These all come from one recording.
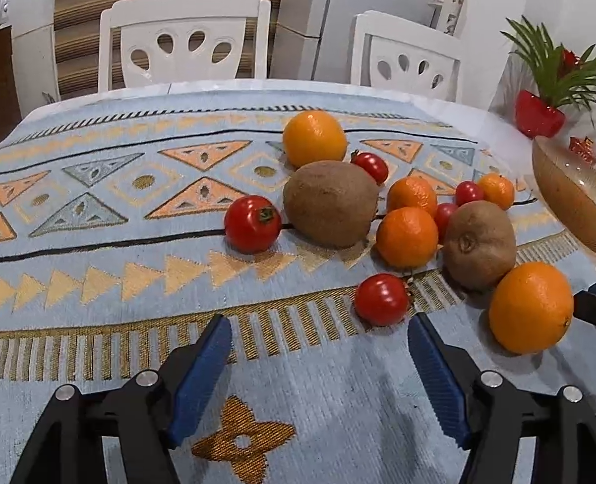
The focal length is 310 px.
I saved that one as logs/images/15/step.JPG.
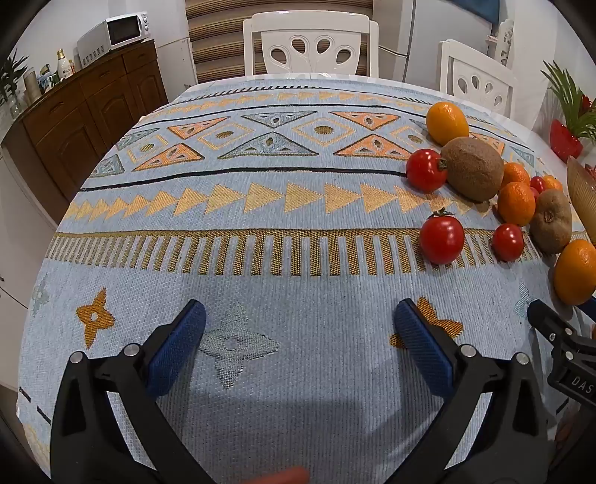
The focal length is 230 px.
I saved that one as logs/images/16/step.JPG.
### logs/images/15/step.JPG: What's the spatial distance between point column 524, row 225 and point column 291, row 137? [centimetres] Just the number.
25

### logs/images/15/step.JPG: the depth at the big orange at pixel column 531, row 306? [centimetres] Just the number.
13

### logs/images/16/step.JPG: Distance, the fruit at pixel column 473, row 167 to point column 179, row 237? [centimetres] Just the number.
22

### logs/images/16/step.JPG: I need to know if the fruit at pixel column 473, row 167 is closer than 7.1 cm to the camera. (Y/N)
N

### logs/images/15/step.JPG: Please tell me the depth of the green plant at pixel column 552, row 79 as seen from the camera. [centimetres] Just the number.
49

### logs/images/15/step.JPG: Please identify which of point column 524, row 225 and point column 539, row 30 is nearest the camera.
point column 524, row 225

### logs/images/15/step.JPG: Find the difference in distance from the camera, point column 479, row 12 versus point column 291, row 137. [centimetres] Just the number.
36

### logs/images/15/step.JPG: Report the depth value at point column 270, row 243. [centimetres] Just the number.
18

